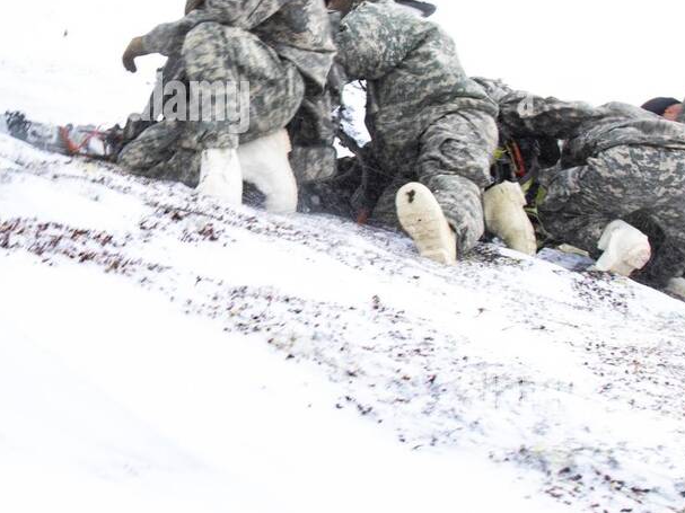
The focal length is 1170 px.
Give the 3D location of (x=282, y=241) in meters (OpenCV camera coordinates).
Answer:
(-0.18, -0.04, 3.59)

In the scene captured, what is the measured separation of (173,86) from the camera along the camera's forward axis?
4732mm

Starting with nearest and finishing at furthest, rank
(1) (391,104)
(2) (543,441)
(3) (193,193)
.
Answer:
(2) (543,441)
(3) (193,193)
(1) (391,104)

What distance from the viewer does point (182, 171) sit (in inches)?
186

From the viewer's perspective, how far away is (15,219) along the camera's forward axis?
2.80 metres

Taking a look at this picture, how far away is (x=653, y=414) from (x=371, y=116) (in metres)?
3.04

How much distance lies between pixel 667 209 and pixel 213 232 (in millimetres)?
2715

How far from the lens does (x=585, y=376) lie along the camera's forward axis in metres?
2.77

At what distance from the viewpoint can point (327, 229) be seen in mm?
4551

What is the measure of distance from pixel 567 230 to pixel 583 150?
15.1 inches

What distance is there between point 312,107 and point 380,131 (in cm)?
38

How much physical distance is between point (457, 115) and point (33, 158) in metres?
1.91

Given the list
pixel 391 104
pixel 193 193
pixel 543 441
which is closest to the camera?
pixel 543 441

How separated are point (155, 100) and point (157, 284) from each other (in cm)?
256

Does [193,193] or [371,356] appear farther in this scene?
[193,193]

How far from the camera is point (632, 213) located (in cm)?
542

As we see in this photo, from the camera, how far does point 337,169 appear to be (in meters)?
5.53

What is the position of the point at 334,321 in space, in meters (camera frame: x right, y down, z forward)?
(-0.02, 0.14, 2.62)

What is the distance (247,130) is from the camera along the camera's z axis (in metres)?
4.75

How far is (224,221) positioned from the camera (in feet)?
11.8

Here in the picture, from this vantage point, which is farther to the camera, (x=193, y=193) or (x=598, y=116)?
(x=598, y=116)

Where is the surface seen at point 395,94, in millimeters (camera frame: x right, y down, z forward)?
(235, -724, 5229)
